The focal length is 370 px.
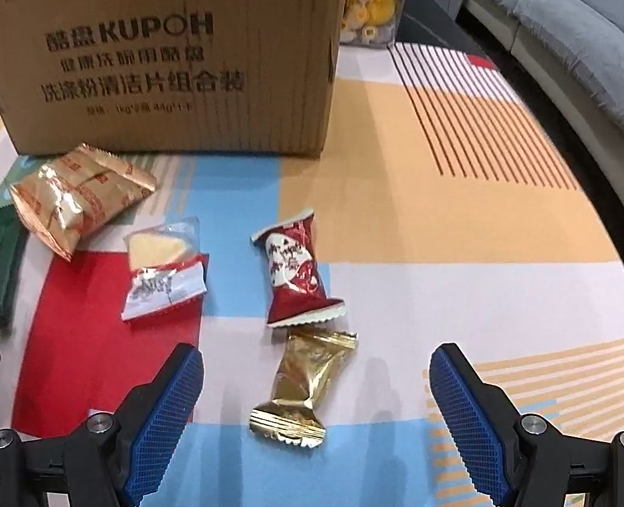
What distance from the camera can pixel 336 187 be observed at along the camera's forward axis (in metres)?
0.22

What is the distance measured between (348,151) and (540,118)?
1.16 m

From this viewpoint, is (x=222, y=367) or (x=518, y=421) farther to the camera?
(x=222, y=367)

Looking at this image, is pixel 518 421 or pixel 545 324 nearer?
pixel 518 421

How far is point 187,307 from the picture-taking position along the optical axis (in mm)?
170

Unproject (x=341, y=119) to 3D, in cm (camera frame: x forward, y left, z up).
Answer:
(26.2, -2.1, 9.8)

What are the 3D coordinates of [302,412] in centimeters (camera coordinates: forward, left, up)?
(13.5, 0.4, -6.1)

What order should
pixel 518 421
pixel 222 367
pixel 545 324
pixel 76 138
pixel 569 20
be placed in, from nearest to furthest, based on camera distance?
1. pixel 518 421
2. pixel 222 367
3. pixel 545 324
4. pixel 76 138
5. pixel 569 20

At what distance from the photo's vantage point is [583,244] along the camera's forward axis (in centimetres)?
21.5

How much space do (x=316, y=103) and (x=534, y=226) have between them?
0.533ft

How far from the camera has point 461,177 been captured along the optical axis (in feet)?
0.78

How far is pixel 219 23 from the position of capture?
0.506 ft

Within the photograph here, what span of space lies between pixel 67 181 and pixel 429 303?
19.8 centimetres

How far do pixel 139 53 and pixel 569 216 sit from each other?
11.84 inches

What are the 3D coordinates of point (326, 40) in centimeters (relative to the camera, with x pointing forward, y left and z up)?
(16.4, -0.7, 10.5)

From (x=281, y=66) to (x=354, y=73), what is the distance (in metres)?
0.16

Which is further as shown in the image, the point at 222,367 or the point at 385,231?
the point at 385,231

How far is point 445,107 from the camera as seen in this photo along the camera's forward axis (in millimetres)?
291

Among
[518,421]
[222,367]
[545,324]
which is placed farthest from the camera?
[545,324]

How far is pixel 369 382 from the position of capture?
15.6 centimetres

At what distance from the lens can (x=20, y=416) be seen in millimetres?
127

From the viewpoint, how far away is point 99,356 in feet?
0.50

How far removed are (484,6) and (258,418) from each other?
5.220ft
